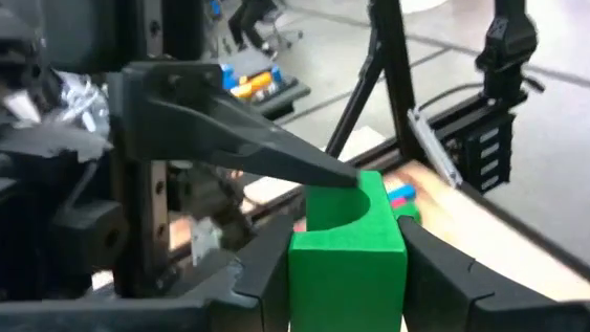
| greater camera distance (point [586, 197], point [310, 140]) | Point [310, 140] |
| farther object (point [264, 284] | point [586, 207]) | Point [586, 207] |
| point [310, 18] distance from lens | 4.9 m |
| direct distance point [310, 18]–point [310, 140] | 3.1 m |
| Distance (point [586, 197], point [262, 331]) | 1.8 m |
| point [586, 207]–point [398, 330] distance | 1.8 m |
